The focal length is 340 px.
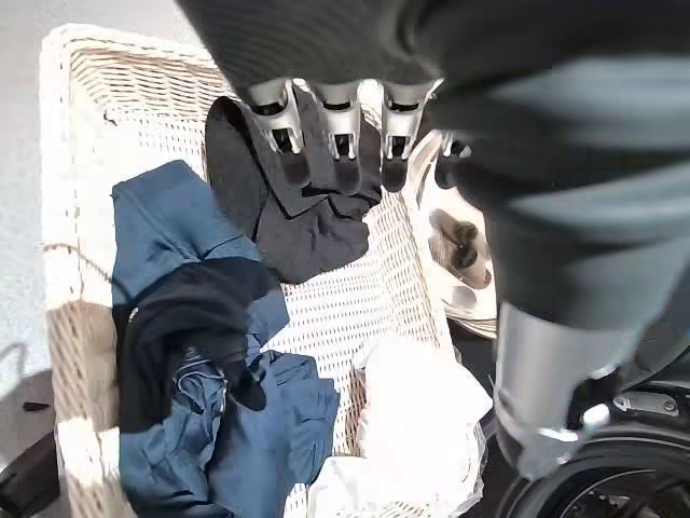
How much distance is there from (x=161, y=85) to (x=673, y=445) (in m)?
0.614

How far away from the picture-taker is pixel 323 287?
1.325 feet

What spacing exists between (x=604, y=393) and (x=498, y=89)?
0.227ft

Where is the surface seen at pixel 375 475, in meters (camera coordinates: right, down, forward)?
(0.023, 0.194, 0.333)

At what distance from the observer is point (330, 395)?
34.3 cm

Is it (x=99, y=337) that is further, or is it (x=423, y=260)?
(x=423, y=260)

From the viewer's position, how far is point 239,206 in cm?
34.7

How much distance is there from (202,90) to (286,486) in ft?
1.231

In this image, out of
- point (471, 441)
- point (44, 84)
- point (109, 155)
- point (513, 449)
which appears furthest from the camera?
point (471, 441)

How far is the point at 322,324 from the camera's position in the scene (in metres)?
0.390

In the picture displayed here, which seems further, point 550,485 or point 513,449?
point 550,485

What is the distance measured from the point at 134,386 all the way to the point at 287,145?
229 millimetres

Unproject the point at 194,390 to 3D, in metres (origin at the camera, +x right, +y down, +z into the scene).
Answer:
(-0.126, 0.089, 0.269)

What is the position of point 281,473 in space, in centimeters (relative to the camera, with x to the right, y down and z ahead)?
(-6.0, 16.4, 28.6)

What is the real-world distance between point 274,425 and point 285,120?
251 mm

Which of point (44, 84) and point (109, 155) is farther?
point (109, 155)

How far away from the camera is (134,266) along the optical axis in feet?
0.967

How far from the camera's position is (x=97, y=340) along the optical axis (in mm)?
252

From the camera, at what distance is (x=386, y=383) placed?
0.361m

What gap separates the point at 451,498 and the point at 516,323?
0.386m

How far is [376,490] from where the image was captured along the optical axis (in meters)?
0.330

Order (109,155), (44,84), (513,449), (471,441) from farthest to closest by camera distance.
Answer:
(471,441) > (109,155) > (44,84) > (513,449)

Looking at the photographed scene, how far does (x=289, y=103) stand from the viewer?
12.5 centimetres
